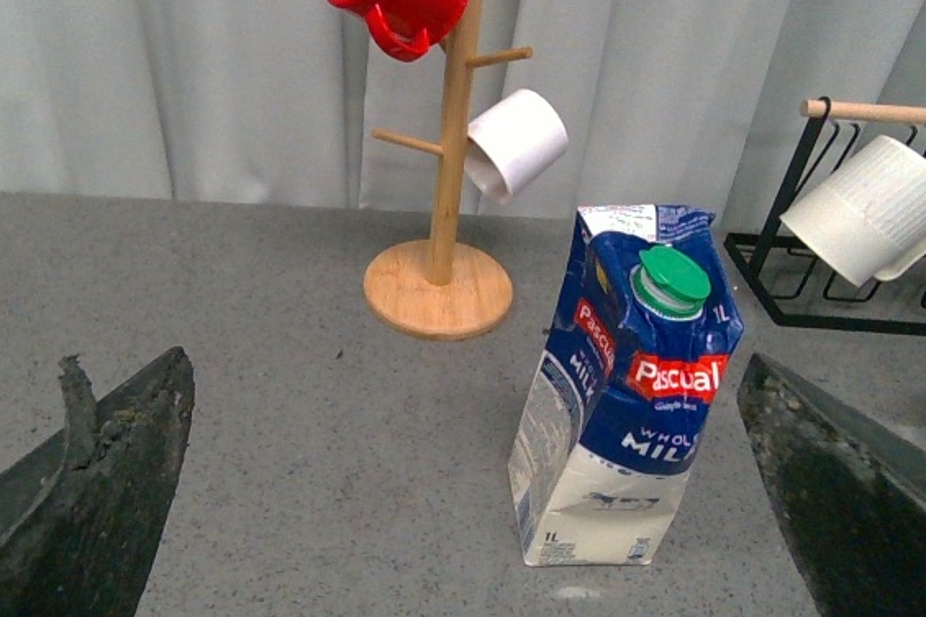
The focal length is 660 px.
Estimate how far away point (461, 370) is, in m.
0.505
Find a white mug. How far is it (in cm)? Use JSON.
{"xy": [862, 219], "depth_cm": 50.4}
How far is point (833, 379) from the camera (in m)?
0.523
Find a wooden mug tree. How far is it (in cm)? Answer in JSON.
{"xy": [436, 287], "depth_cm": 57.1}
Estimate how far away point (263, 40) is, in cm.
59.8
